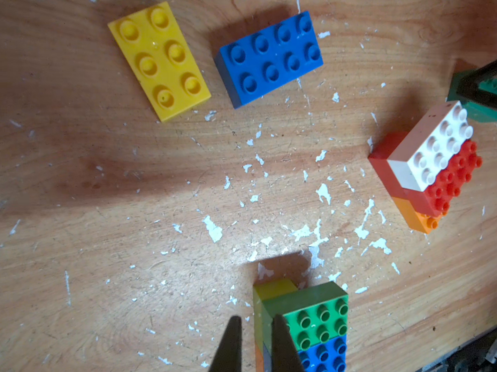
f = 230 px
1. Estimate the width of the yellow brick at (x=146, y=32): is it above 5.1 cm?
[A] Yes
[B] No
[B] No
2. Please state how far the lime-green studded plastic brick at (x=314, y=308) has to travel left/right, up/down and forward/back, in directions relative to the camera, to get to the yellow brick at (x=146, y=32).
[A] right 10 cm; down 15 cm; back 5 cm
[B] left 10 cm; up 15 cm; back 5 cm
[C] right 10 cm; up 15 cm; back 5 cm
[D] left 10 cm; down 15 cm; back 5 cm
[B] left 10 cm; up 15 cm; back 5 cm
